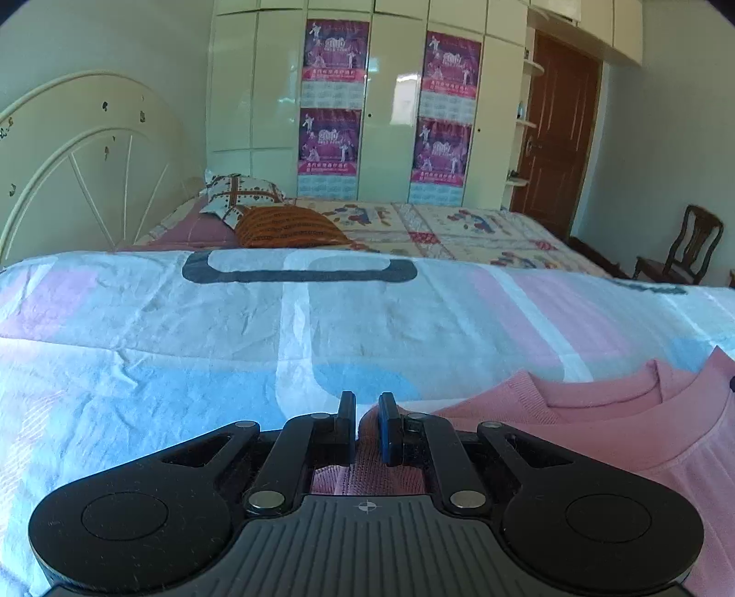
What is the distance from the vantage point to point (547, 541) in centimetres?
4.4

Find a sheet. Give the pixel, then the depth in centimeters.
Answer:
(184, 331), 24.5 centimeters

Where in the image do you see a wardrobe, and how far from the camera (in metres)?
[381, 101], 1.877 metres

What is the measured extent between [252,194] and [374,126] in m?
1.106

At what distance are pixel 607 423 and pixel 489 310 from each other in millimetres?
158

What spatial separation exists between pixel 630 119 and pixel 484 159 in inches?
68.91

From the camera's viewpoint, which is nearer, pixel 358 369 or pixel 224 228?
pixel 358 369

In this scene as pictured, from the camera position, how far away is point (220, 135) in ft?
5.993

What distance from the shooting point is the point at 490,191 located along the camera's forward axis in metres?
2.325

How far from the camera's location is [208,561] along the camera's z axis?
1.60 inches

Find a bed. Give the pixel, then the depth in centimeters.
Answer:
(460, 225), 153.4 centimeters

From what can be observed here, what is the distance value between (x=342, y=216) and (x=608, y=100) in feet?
10.288

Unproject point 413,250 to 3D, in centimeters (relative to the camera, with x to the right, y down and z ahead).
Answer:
(15.7, -24.3, 122.1)

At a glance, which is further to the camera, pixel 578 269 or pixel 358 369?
pixel 578 269

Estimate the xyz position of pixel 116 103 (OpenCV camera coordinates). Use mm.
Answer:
(-846, -719, 739)

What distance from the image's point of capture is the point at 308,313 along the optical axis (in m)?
0.285

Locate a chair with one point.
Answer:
(685, 248)

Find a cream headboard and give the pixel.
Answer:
(92,156)

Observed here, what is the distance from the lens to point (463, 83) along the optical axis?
1.848 meters

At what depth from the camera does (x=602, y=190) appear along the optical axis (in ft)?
8.800

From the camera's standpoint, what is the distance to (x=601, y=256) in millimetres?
2800

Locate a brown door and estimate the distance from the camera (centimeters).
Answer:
(561,129), 250.4 centimeters

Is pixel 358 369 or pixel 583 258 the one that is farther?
pixel 583 258
